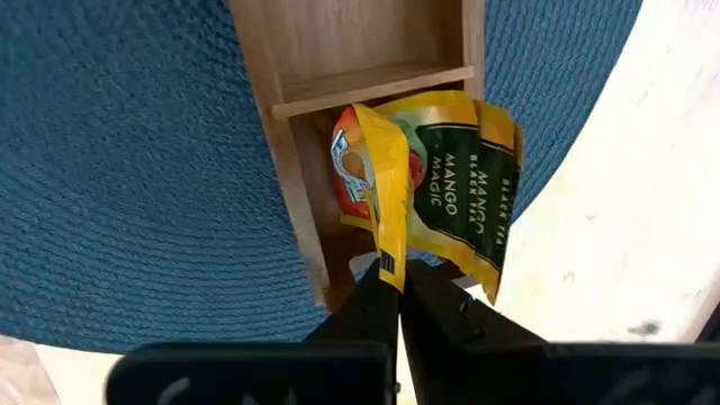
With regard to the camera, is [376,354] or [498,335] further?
[498,335]

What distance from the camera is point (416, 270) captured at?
88 mm

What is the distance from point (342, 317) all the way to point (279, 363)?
3.3 cm

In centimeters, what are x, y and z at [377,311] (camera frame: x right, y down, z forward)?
(0.3, 2.0, 6.8)

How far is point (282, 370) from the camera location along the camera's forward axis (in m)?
0.03

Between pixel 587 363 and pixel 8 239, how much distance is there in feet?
0.65

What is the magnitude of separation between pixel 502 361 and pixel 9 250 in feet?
0.63

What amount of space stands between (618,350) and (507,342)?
24 millimetres

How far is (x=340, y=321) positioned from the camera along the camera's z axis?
64 mm

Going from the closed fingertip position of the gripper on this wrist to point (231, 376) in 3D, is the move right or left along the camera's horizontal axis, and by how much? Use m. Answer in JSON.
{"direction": "left", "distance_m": 0.023}

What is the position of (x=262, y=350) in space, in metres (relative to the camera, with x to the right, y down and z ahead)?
(-0.010, 0.014, 0.035)

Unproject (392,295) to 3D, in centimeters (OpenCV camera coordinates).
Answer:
(0.6, 1.9, 7.6)

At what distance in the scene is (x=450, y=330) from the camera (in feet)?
0.20

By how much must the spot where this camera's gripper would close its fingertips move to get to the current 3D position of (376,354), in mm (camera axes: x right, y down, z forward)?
(-9, -4, -75)

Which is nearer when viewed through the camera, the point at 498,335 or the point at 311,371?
the point at 311,371

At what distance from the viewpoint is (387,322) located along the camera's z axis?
0.211ft

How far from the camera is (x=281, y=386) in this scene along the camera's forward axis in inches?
1.34

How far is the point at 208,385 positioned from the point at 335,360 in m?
0.01

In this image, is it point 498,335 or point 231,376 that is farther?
point 498,335

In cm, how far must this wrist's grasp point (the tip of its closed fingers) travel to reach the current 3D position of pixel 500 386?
6.7

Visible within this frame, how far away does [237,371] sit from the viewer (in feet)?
0.11

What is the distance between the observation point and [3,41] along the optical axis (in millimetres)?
119

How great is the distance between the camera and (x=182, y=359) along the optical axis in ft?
0.11
